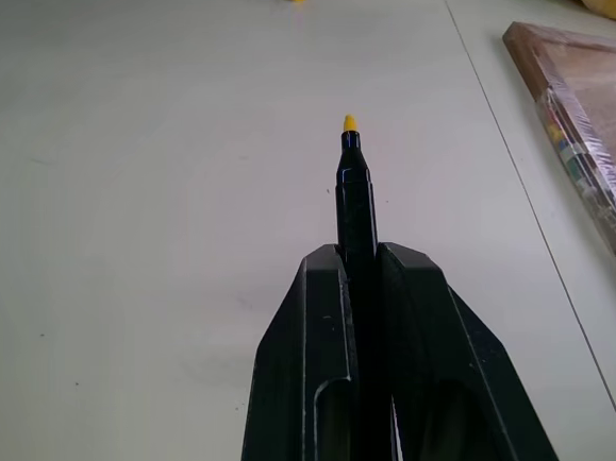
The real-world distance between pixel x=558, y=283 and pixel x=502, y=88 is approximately seven inches.
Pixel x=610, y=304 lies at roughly eleven inches from the camera.
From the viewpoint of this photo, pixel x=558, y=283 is eleven inches away.
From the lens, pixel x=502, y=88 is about fifteen inches away.
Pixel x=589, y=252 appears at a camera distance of eleven inches.
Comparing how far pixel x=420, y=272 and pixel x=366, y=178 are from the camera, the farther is pixel x=366, y=178.
